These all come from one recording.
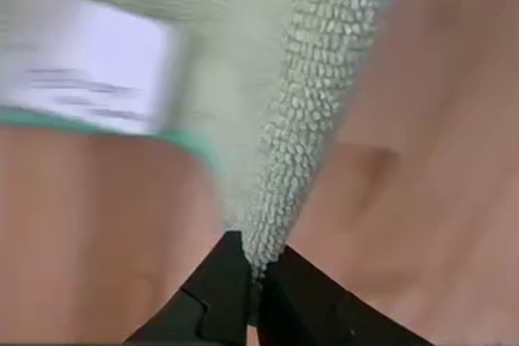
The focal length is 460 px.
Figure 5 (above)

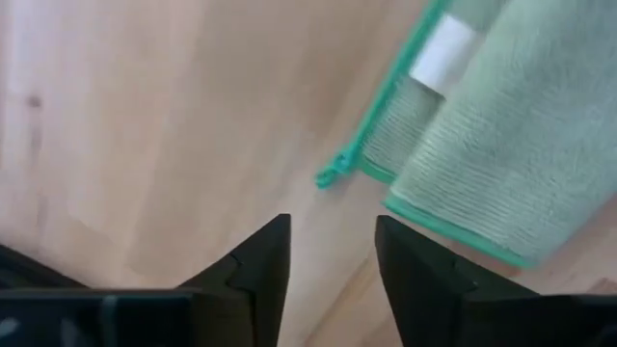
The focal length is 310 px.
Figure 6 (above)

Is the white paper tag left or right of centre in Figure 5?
left
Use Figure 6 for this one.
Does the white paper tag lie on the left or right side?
right
